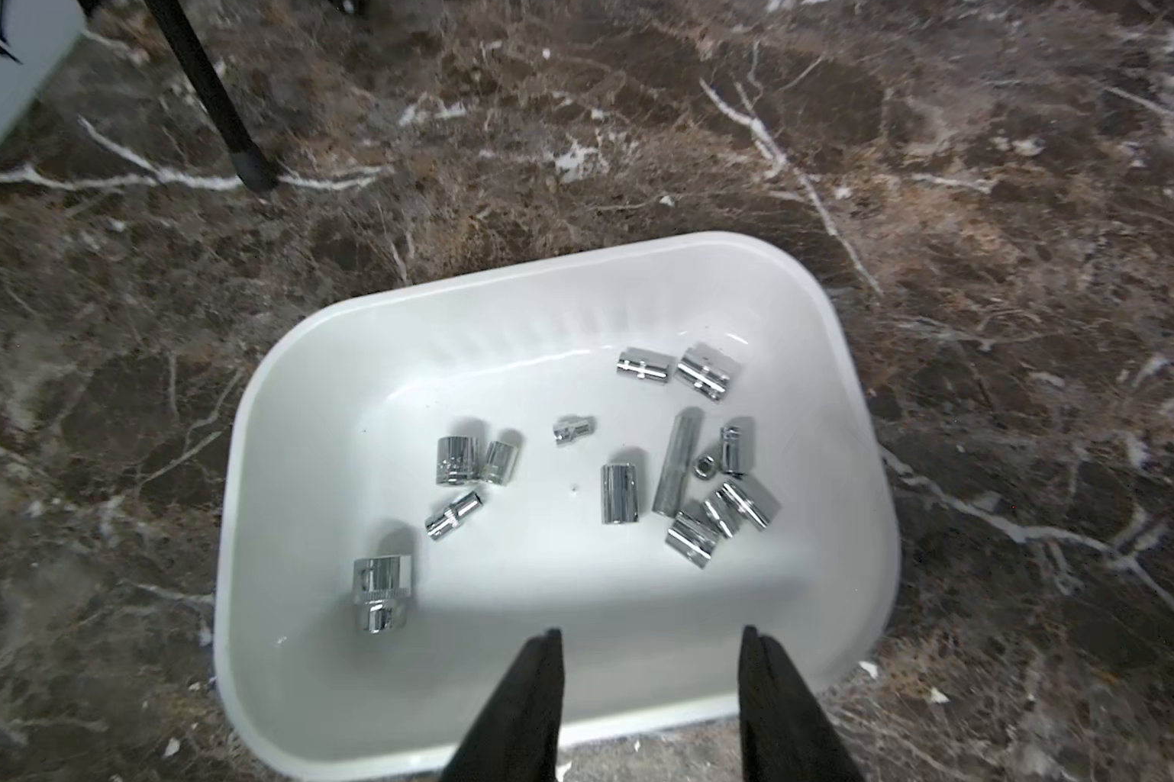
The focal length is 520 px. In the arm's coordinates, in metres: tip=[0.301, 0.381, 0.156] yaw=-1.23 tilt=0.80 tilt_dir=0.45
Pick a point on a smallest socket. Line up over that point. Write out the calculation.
Smallest socket: pixel (571, 427)
Spot straight below the gripper: (680, 594)
Offset right in the picture ~ -0.053 m
Offset up in the picture ~ 0.071 m
Picture right, in the arm's axes = (cos(yaw), sin(yaw)) = (cos(-1.23), sin(-1.23)) = (0.334, -0.942)
Picture up, in the arm's axes = (-sin(yaw), cos(yaw)) = (0.942, 0.334)
Move = offset right * picture right + offset up * picture up = -0.053 * (0.334, -0.942) + 0.071 * (0.942, 0.334) = (0.049, 0.074) m
Goal = tip + move = (0.301, 0.381) + (0.049, 0.074) = (0.350, 0.455) m
Distance to move = sqrt(0.049**2 + 0.074**2) = 0.089 m
Lined up already (within 0.02 m)? 0.089 >= 0.02, so no
